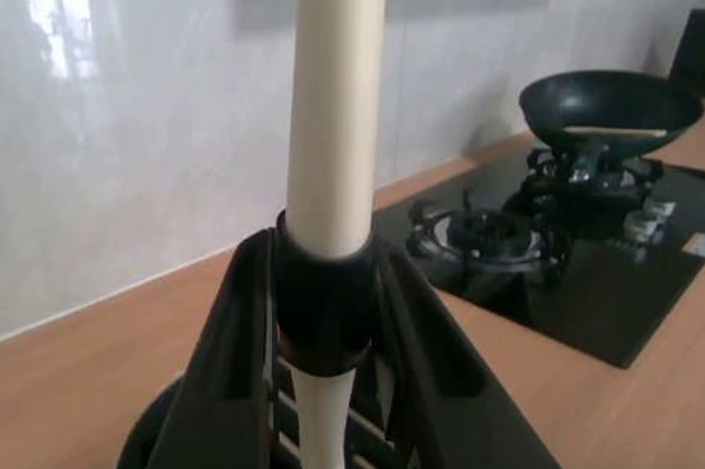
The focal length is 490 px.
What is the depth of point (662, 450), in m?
0.41
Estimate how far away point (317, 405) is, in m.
0.12
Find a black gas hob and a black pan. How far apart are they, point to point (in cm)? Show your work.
Black gas hob: at (574, 254), depth ≈ 67.4 cm
Black pan: at (605, 99), depth ≈ 97.5 cm
Offset across the image ≈ 40.4 cm
Depth offset = 97.5 − 67.4 = 30.1 cm
Total distance = √(offset across the image² + depth offset²) = √(40.4² + 30.1²) = 50.4 cm
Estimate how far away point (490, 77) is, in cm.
106.0
